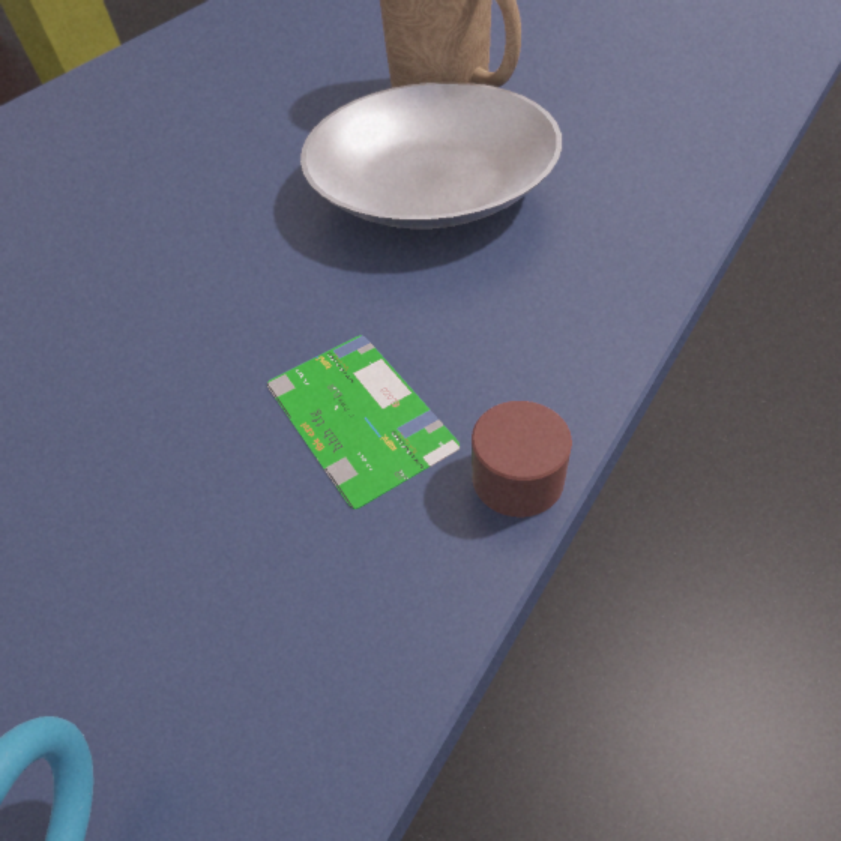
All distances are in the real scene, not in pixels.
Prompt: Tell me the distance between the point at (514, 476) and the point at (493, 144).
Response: 26.6 centimeters

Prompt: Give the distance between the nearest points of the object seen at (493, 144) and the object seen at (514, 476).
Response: 12.5 centimeters

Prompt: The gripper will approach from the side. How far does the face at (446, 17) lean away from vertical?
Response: 1°

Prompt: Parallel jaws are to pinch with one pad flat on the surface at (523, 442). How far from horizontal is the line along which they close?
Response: 90°

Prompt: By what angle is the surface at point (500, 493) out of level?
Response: 90°

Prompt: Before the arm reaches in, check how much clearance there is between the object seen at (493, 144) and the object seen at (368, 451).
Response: 6.5 centimeters

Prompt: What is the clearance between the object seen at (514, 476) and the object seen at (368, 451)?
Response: 1.0 centimeters

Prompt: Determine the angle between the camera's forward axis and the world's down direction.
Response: 38°

